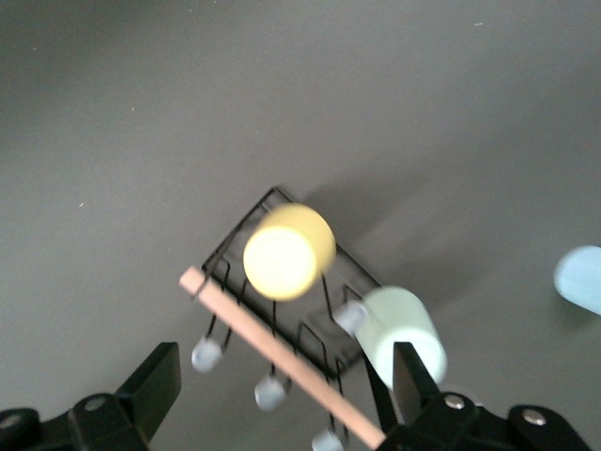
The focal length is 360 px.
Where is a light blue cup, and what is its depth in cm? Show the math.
Location: (582, 276)
Edges: (577, 248), (577, 304)
Size in pixels = 304 − 248 = 56 px
Actual size ≈ 6.8 cm
Distance from the camera = focal length × actual size / size in pixels = 360 × 6.8 / 56 = 43.7 cm
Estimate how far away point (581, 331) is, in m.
0.471
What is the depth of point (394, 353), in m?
0.143
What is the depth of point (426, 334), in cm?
29.0
